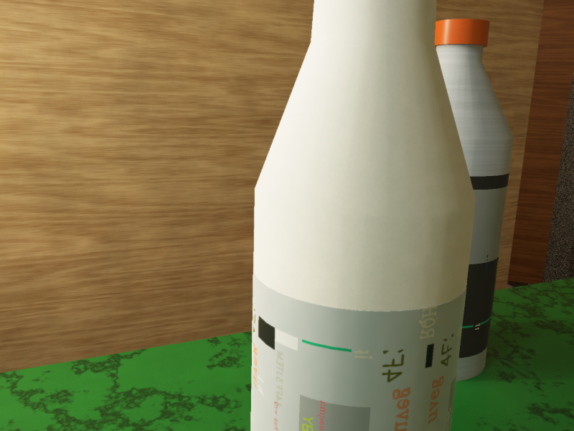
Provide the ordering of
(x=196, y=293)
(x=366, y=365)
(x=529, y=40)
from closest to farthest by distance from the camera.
(x=366, y=365)
(x=196, y=293)
(x=529, y=40)

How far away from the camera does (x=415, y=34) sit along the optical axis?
0.407 feet

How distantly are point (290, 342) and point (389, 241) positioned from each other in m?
0.037

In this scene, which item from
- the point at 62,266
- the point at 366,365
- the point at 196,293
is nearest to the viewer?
the point at 366,365

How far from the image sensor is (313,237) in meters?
0.122

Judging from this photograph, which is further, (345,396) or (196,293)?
(196,293)

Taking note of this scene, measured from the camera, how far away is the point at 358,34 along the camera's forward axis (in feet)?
0.403

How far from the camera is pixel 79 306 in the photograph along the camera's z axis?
62.7 cm

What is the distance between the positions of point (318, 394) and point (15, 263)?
1.817ft

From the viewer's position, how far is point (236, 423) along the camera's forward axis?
0.267 m

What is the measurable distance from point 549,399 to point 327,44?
0.263 metres

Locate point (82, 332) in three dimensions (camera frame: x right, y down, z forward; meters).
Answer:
(-0.248, 0.141, 0.635)

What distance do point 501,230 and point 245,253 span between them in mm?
436

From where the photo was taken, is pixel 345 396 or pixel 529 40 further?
pixel 529 40

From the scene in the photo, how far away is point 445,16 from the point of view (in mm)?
753

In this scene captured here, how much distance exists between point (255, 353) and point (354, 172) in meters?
0.062

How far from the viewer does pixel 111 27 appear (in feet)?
1.889

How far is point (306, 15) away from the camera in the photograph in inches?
26.19

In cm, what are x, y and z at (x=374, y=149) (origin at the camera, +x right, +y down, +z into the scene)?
(2.0, -1.5, 11.9)

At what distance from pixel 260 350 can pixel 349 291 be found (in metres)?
0.036

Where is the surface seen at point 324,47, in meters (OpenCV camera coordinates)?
(0.009, -0.041, 0.128)

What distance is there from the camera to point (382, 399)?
0.128m

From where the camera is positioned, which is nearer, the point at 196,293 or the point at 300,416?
the point at 300,416
